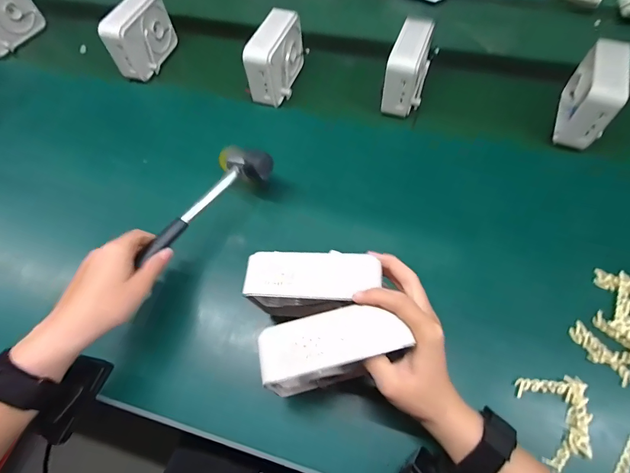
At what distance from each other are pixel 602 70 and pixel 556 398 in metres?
0.39

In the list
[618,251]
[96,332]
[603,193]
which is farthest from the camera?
[603,193]

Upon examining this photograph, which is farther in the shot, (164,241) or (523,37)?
(523,37)

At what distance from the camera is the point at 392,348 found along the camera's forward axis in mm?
275

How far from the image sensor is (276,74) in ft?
1.79

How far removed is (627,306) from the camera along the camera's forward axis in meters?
0.37

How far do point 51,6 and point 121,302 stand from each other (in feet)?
2.51

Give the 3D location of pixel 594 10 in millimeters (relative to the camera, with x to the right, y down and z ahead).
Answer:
(529, -425, 643)

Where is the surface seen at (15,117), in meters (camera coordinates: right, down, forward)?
(-0.496, -0.198, 0.598)

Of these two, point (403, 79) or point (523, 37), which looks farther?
point (523, 37)

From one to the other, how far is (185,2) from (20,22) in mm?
463

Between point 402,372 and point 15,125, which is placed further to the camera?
point 15,125

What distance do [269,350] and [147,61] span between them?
1.876 ft

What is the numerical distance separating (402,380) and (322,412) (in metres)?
0.15

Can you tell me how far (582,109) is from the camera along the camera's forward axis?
43.8cm

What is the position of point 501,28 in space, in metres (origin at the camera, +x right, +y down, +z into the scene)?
(0.359, -0.398, 0.659)

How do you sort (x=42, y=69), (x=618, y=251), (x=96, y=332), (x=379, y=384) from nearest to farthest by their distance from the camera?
(x=379, y=384) → (x=96, y=332) → (x=618, y=251) → (x=42, y=69)

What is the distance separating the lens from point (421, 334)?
28.4cm

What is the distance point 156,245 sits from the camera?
1.292 feet

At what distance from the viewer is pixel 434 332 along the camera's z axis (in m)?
0.28

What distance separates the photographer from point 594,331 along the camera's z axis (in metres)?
0.37

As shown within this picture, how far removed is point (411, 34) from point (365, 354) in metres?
0.45

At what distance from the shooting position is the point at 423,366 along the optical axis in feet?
0.93
